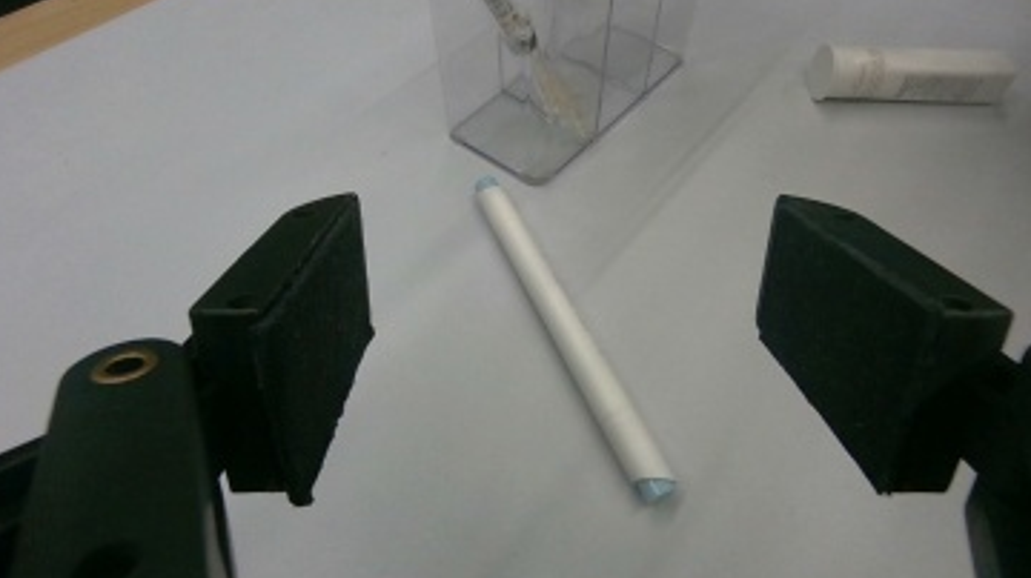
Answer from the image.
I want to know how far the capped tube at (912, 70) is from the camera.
Estimated at 29.3 cm.
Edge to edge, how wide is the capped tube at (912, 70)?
2.4 cm, roughly.
